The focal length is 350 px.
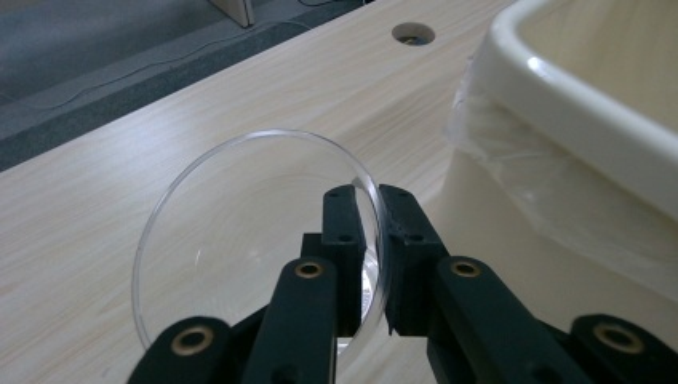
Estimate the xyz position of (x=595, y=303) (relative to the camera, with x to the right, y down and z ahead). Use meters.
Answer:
(0.107, 0.046, 0.143)

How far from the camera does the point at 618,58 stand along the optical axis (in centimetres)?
21.3

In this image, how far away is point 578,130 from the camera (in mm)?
103

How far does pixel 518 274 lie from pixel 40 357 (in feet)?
0.888

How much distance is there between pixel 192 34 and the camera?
1593mm

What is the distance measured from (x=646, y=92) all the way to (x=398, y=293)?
23.5 cm

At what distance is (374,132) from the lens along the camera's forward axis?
30.7 cm

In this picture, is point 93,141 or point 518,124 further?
point 93,141

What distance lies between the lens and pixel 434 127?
31.0 centimetres

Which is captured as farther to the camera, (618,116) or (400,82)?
(400,82)

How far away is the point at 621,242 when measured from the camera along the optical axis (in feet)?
0.367

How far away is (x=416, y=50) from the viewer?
1.247 feet

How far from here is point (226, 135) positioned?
30.6 cm

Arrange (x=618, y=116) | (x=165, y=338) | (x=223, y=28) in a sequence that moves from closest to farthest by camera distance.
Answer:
(x=165, y=338) → (x=618, y=116) → (x=223, y=28)

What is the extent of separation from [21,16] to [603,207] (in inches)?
95.05

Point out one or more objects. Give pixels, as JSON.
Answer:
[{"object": "clear round plastic dish", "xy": [242, 216]}, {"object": "clear liner", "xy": [546, 192]}]

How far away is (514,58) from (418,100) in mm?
227

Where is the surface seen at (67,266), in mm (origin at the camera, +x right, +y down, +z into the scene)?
(-184, 50, 234)
